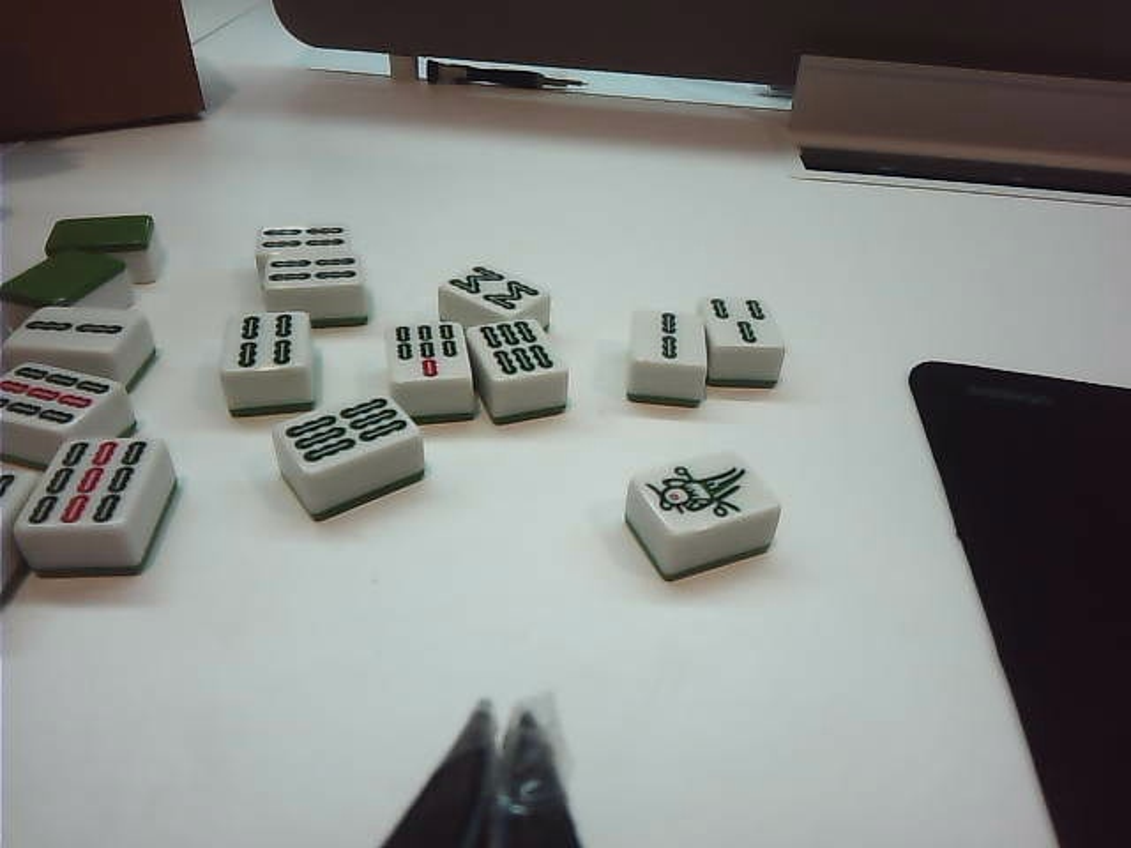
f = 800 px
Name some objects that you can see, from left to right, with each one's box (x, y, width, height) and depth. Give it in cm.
white mahjong tile: [0, 362, 136, 104]; 28.4 cm
white mahjong tile: [0, 466, 41, 124]; 25.4 cm
dark brown box: [0, 0, 203, 141]; 51.6 cm
white mahjong tile: [0, 253, 134, 83]; 35.5 cm
white mahjong tile: [4, 307, 152, 82]; 31.8 cm
white mahjong tile: [14, 438, 161, 138]; 24.8 cm
white mahjong tile: [44, 214, 120, 69]; 38.6 cm
white mahjong tile: [219, 311, 96, 106]; 31.2 cm
white mahjong tile: [256, 224, 94, 50]; 39.8 cm
white mahjong tile: [262, 251, 107, 76]; 36.6 cm
white mahjong tile: [272, 398, 152, 123]; 27.3 cm
white mahjong tile: [385, 322, 92, 102]; 31.7 cm
black pen: [426, 60, 159, 28]; 68.9 cm
white mahjong tile: [438, 265, 113, 64]; 36.7 cm
white mahjong tile: [467, 320, 102, 104]; 32.1 cm
white mahjong tile: [626, 452, 155, 127]; 26.3 cm
white mahjong tile: [627, 311, 80, 95]; 34.3 cm
white mahjong tile: [698, 299, 87, 88]; 35.0 cm
black smartphone: [910, 362, 221, 486]; 32.4 cm

